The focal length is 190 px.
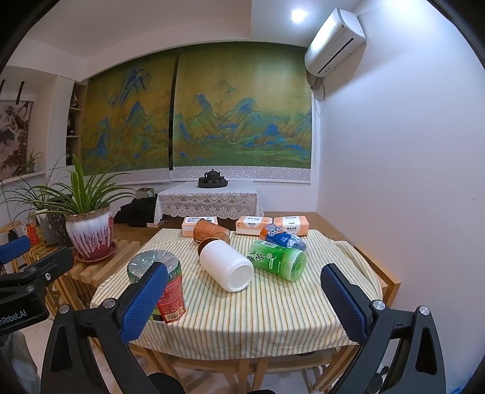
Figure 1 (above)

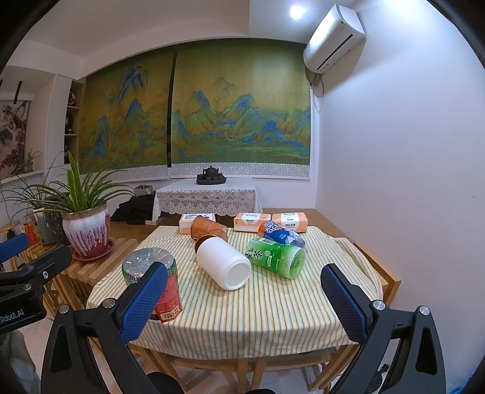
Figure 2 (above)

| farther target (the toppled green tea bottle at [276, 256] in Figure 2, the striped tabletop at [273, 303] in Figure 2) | The toppled green tea bottle |
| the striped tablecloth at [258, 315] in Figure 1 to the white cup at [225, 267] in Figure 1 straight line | 10.2cm |
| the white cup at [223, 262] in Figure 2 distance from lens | 31.2cm |
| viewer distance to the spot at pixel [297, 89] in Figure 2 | 165.5cm |
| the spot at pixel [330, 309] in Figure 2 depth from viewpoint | 26.8cm |
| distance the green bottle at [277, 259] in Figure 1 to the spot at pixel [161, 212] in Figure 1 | 114.6cm |
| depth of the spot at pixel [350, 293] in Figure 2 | 7.5cm |
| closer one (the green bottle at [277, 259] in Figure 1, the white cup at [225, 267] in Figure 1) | The white cup |
